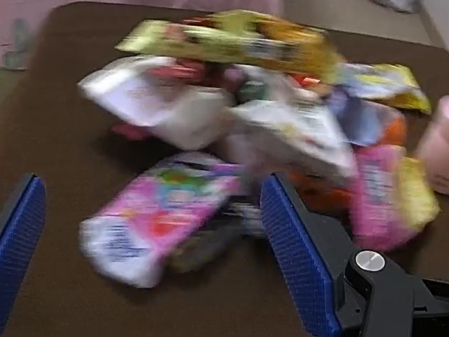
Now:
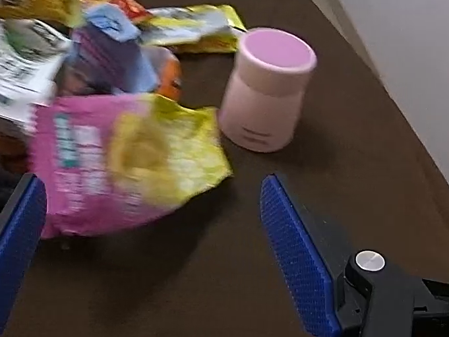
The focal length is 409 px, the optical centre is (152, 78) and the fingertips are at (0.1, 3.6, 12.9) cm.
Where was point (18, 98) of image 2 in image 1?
[332, 146]
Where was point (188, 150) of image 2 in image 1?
[415, 190]
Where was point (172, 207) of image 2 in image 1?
[413, 233]
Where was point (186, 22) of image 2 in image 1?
[377, 79]
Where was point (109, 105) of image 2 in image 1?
[390, 155]
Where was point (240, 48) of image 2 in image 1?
[443, 111]
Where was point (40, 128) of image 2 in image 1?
[355, 171]
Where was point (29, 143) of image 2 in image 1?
[342, 182]
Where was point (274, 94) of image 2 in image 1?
out of view
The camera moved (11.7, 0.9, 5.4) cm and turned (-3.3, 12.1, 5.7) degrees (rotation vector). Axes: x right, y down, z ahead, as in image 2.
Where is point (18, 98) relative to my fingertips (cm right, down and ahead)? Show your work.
Same point in image 1: (332, 146)
Lens distortion: too large to triangulate
Depth by eye ≈ 17.5 cm
Right of the camera ≈ -6.0 cm
Down from the camera ≈ 0.9 cm
Offset = (right, down, depth) - fingertips = (-6.0, 0.9, 17.5) - (0.1, 3.6, 12.9) = (-6.1, -2.7, 4.6) cm
Between the fingers? no
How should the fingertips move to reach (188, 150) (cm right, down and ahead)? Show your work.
Same point in image 1: (415, 190)
Lens distortion: too large to triangulate
Depth by eye ≈ 21.8 cm
Right of the camera = (x - centre x) × depth / focal length = (188 - 152) × 21.8 / 409 = 1.9 cm
Down from the camera = (y - centre y) × depth / focal length = (150 - 78) × 21.8 / 409 = 3.8 cm
Offset = (right, down, depth) - fingertips = (1.9, 3.8, 21.8) - (0.1, 3.6, 12.9) = (1.8, 0.2, 8.9) cm
Between the fingers? no
